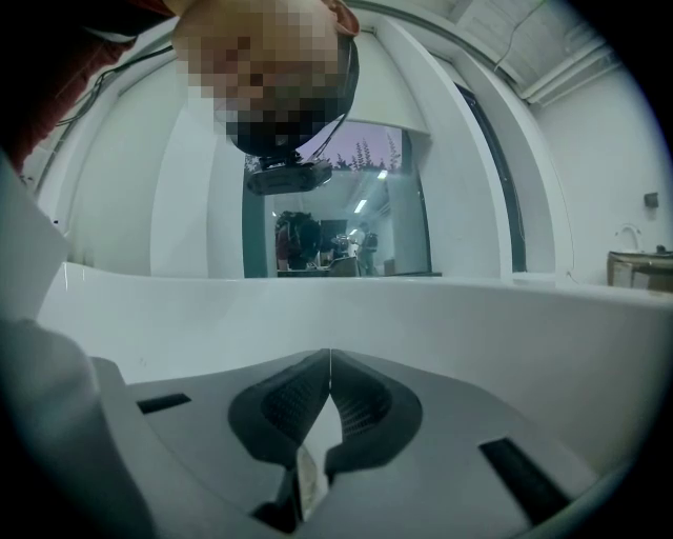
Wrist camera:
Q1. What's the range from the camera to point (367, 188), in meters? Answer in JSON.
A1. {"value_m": 0.891}

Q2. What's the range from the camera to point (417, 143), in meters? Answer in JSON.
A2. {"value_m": 0.642}

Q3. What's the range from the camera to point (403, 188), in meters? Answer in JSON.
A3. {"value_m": 0.834}

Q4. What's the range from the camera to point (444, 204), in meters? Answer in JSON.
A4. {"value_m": 0.581}

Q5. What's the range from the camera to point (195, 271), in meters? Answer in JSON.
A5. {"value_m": 0.310}

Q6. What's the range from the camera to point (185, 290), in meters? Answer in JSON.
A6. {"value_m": 0.263}

